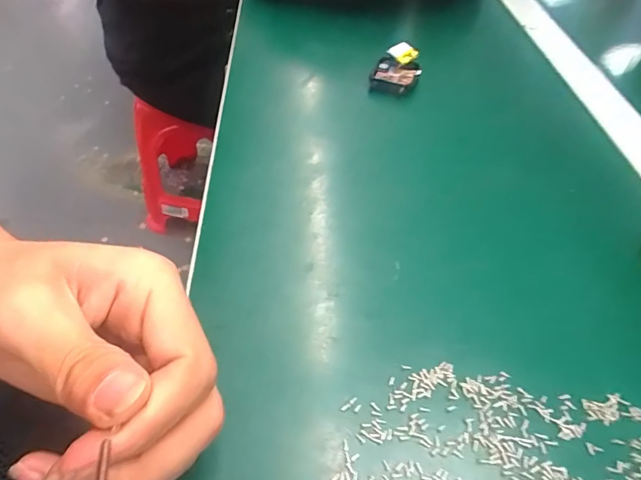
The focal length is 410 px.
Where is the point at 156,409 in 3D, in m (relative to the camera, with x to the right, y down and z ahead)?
(-0.046, 0.048, 0.114)

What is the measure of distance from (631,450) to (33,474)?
0.23m

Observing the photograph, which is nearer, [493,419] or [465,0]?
[493,419]

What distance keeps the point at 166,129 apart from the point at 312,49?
0.62 meters

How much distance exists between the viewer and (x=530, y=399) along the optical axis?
0.20m

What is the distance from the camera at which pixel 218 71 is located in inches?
24.81

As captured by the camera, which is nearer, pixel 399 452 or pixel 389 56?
pixel 399 452

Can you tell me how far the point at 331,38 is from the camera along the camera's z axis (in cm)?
39.3

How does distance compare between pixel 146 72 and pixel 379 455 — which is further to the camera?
pixel 146 72

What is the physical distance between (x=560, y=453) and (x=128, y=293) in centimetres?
18.6

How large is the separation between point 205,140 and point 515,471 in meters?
0.86

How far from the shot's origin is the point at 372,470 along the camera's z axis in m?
0.17

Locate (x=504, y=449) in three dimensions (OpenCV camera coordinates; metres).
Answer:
(0.077, 0.089, 0.180)

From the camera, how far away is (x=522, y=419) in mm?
189

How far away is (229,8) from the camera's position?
0.53 m

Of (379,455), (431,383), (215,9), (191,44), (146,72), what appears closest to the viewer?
(379,455)

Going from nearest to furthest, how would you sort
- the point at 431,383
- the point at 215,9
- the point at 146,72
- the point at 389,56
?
the point at 431,383 → the point at 389,56 → the point at 215,9 → the point at 146,72

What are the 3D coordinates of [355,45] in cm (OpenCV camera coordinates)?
(3.2, -18.0, 38.5)

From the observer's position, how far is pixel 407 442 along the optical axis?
0.585ft

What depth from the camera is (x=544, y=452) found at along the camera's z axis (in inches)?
7.10

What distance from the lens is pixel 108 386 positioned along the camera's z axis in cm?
11.0

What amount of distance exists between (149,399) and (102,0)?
83.5 centimetres

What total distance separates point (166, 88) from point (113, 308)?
0.69m
